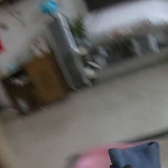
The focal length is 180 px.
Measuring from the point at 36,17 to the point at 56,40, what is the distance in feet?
1.61

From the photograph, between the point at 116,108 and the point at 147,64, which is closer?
the point at 116,108

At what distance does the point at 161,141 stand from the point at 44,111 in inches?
78.65

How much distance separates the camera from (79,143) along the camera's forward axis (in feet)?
4.10

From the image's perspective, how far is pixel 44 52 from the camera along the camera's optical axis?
212.0 centimetres

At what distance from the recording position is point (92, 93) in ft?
6.74

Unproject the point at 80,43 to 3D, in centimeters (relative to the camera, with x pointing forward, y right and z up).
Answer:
(222.6, -6.2, 50.2)

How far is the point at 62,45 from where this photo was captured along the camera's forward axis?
7.109ft

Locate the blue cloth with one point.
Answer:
(139, 158)

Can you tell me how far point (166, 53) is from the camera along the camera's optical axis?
83.33 inches

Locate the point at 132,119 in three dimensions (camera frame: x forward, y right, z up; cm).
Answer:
(124.6, 34.8, -25.2)

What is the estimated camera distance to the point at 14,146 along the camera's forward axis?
170.1 centimetres

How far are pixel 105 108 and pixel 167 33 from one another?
1.32m

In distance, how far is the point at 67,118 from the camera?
1.73 m

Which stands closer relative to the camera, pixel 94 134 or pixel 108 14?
pixel 94 134

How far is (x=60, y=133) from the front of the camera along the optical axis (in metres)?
1.51

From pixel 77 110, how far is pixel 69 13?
1.26 metres

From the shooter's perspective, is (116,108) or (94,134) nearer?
(94,134)
